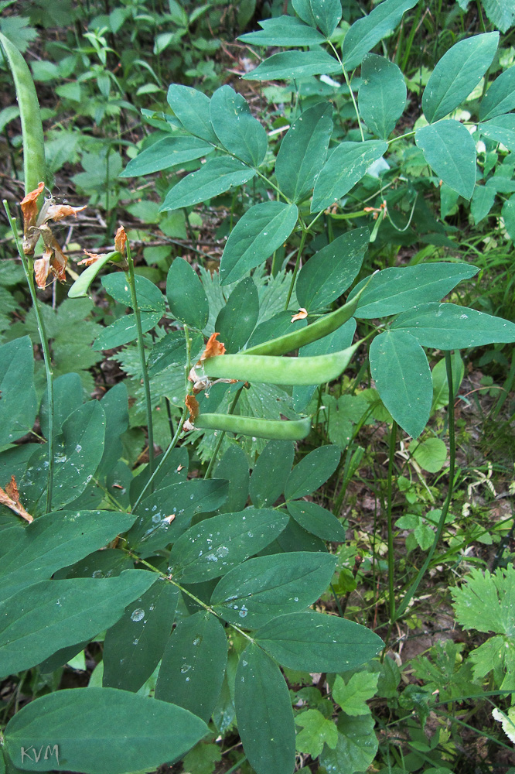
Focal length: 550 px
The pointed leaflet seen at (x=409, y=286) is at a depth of 24.5 cm.
